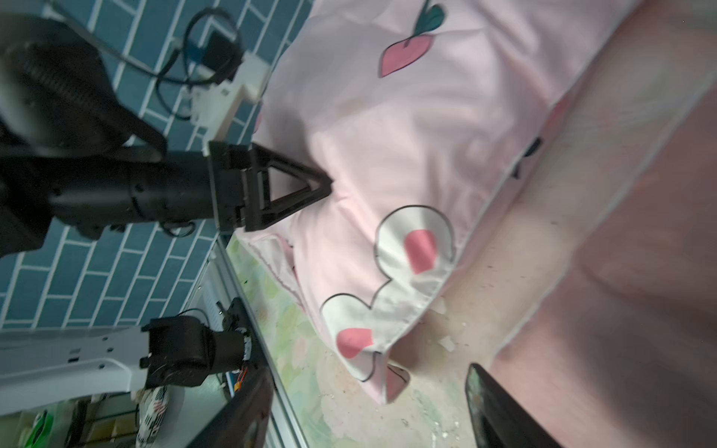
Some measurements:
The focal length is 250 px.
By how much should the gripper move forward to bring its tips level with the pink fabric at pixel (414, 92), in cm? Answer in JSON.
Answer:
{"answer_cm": 14.4}
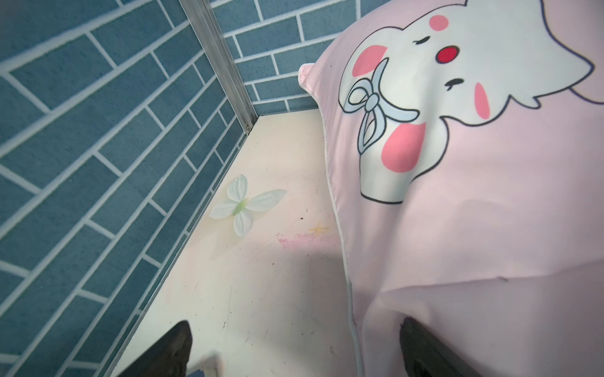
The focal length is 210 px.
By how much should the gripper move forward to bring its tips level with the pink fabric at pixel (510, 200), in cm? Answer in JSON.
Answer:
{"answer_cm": 1.6}
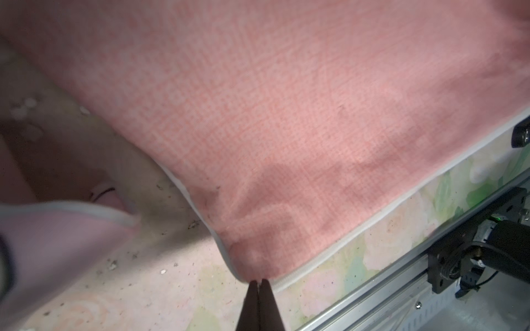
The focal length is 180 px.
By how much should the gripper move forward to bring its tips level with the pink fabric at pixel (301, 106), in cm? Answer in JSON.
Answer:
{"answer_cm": 3.0}
